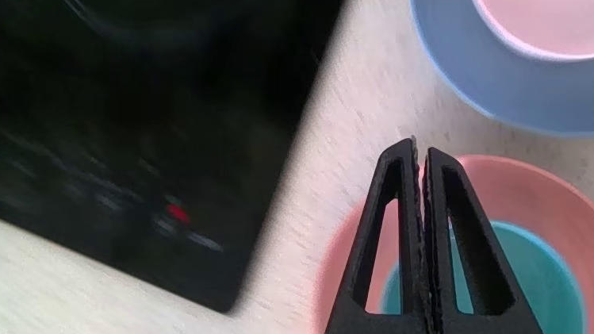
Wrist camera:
Q: What's the depth to the point at (21, 188)?
(A) 40.8 centimetres (B) 26.5 centimetres
A: A
Q: In terms of distance to the camera, which is greater: the point at (181, 27) or the point at (537, 38)?
(A) the point at (537, 38) (B) the point at (181, 27)
A: B
Q: Verify: the point at (185, 220) has smaller depth from the camera than the point at (564, 236).
(A) No (B) Yes
A: A
Q: dist the point at (147, 316) to the point at (564, 236)?
(A) 43.3 centimetres (B) 95.6 centimetres (C) 29.1 centimetres (D) 64.3 centimetres
A: C
Q: How far away from the viewer does the point at (147, 316) sit?
(A) 9.5 centimetres (B) 19.1 centimetres (C) 77.2 centimetres (D) 38.4 centimetres
A: D
Q: What is the distance between the camera and the point at (272, 307)?
(A) 20.7 centimetres (B) 62.9 centimetres (C) 109.6 centimetres (D) 36.1 centimetres
A: D
